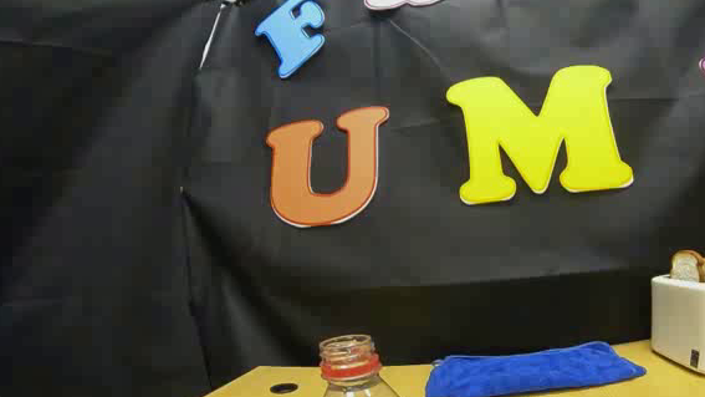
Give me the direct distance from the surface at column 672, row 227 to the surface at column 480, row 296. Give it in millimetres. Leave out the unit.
411

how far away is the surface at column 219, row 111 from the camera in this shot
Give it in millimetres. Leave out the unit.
1027

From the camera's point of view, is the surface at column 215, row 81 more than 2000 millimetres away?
No

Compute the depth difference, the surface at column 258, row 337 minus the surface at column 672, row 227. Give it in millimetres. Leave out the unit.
289

